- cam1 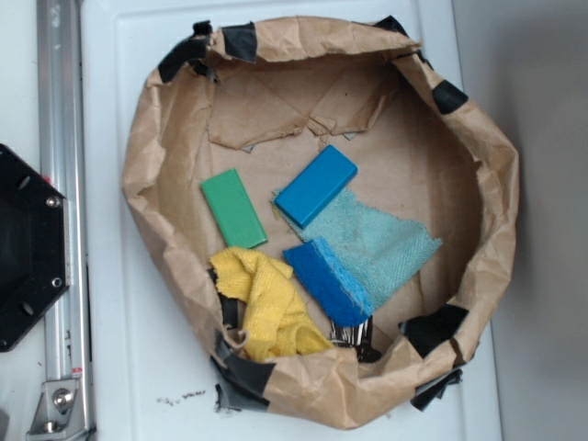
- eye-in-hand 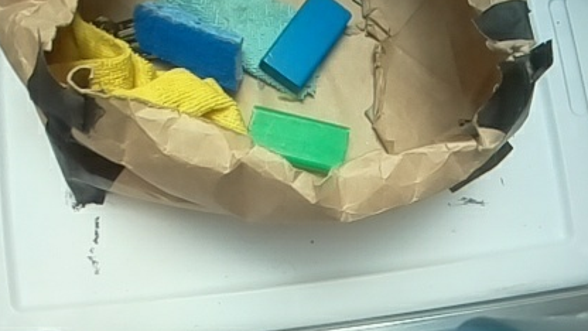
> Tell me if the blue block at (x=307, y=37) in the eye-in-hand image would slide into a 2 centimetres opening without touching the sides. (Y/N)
N
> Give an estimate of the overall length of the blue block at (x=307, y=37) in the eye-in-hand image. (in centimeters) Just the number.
6.3
